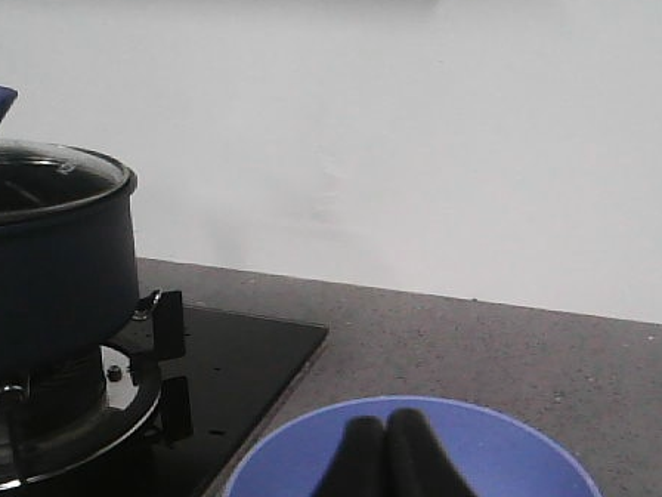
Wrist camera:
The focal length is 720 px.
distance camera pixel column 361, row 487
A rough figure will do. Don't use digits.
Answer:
Nine centimetres
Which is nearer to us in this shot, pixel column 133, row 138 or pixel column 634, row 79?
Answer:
Pixel column 634, row 79
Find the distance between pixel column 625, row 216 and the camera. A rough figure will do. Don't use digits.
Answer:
Fifty-eight centimetres
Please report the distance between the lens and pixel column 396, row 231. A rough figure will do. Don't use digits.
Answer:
Sixty-four centimetres
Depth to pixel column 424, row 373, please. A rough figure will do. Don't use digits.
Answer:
Fifty-one centimetres
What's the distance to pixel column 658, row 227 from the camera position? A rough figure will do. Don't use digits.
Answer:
Fifty-seven centimetres
